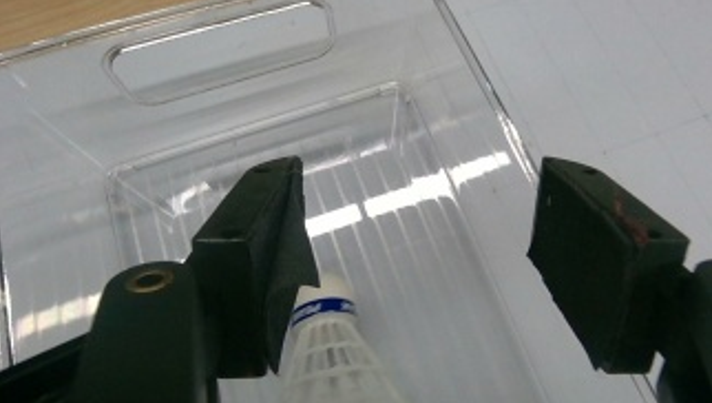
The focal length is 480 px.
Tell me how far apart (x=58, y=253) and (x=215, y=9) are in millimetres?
131

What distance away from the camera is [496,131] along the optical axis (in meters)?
0.236

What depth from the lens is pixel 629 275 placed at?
7.6 cm

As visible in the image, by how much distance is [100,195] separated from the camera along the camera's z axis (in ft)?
0.762

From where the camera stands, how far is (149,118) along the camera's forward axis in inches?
9.72

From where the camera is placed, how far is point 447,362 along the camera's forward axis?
19.6 centimetres

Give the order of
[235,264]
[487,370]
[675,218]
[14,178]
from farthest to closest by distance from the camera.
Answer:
[14,178]
[675,218]
[487,370]
[235,264]

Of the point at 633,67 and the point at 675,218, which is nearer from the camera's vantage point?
the point at 675,218

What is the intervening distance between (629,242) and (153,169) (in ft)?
0.703

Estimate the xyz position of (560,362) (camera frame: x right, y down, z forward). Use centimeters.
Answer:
(8.6, 6.8, 19.3)

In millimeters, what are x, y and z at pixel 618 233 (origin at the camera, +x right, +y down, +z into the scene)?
(45, 5, 78)

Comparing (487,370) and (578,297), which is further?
(487,370)

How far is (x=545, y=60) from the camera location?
250 mm

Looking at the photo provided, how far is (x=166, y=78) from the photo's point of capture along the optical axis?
0.838 ft

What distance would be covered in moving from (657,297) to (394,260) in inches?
5.57

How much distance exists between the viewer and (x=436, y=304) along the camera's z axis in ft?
0.672

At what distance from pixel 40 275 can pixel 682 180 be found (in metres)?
0.299
